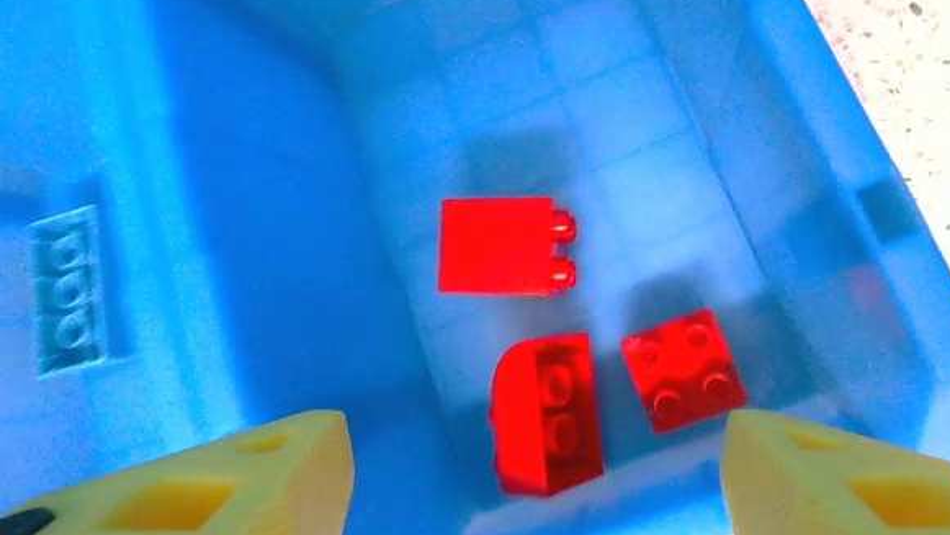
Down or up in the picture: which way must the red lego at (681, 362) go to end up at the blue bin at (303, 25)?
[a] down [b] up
b
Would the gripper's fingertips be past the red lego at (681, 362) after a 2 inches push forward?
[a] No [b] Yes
a
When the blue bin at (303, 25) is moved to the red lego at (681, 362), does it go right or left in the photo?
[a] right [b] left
a
